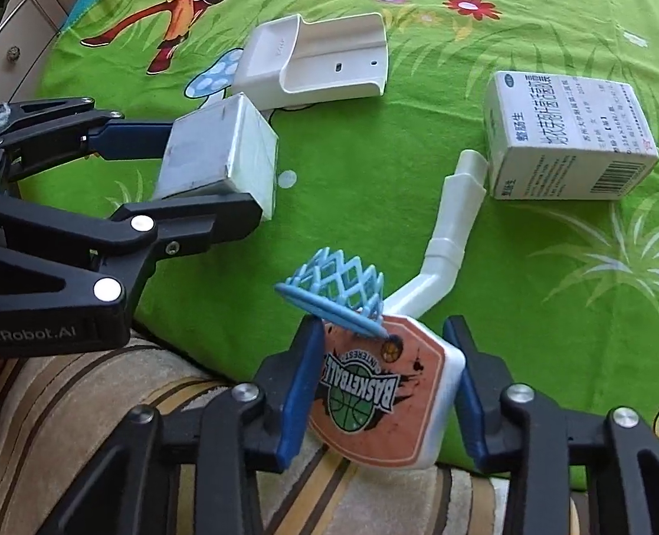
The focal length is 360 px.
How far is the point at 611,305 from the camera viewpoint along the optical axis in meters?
0.117

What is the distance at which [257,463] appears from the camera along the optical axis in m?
0.071

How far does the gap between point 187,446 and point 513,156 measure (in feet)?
0.435

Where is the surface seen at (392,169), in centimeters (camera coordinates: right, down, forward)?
(2.8, -4.4, 15.9)

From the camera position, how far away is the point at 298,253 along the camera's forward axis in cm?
15.7

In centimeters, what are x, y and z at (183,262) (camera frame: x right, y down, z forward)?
(-7.3, -0.1, 17.1)

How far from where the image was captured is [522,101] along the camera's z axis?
4.36 inches

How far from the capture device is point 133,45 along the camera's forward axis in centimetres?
23.7

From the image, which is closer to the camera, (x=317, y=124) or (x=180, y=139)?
(x=180, y=139)

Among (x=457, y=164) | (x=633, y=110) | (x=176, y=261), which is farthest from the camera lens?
(x=176, y=261)

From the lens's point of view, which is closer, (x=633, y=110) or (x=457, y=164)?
(x=633, y=110)

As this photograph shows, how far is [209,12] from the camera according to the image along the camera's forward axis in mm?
250

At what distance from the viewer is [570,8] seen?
0.168 m

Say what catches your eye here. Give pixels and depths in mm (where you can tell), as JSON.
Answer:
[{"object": "toy basketball hoop", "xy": [379, 393]}, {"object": "striped cushion", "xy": [379, 511], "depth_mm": 95}]

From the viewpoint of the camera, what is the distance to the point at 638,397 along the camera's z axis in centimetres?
10.2

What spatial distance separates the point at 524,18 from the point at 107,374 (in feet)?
1.006

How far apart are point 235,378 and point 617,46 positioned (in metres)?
0.299

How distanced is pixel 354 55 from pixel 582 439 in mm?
208
